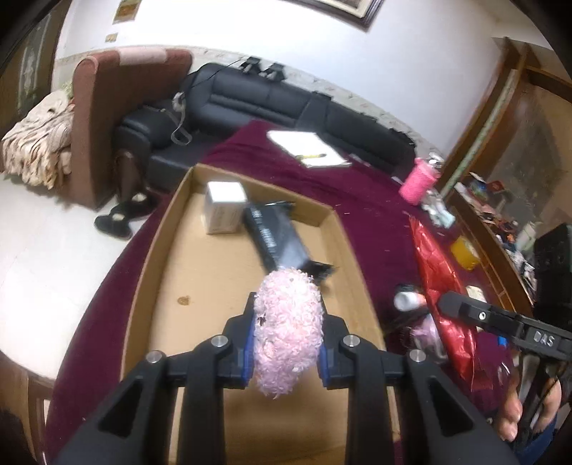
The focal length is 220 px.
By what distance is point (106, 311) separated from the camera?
0.437 ft

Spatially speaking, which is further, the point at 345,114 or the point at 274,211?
the point at 345,114

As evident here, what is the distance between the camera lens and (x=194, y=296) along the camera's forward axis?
17.4 centimetres

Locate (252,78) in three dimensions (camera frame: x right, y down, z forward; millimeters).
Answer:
(-216, -1070, 1154)

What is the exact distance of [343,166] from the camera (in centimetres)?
57.9

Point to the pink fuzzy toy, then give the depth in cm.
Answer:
[287, 328], 8.3 cm

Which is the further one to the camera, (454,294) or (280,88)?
(280,88)

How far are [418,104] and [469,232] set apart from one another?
111.0cm

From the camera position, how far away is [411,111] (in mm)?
1365

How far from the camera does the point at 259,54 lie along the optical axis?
1169 millimetres

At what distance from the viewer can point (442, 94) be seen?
118.6cm

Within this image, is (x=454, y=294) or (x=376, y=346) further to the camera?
(x=376, y=346)

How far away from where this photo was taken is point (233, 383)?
0.06 meters

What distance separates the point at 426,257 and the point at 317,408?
152 millimetres

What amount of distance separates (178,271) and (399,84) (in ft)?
6.28

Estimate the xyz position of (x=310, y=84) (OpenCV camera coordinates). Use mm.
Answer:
(182, -1158, 1325)

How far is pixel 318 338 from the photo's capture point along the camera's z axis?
0.08 meters

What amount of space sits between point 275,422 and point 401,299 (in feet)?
0.73

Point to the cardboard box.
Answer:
(157, 250)
